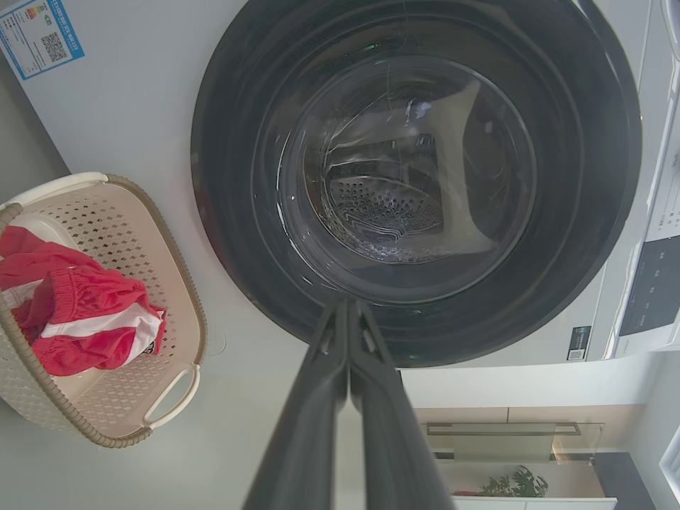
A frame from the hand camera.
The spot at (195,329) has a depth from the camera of 388 millimetres.
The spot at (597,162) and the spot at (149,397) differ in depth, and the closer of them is the spot at (597,162).
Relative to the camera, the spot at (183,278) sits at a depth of 378 millimetres.
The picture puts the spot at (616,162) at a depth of 288 millimetres.
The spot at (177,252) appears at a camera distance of 379 millimetres.
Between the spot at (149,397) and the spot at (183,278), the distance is 131 millimetres.
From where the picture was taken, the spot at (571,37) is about 260 millimetres away.
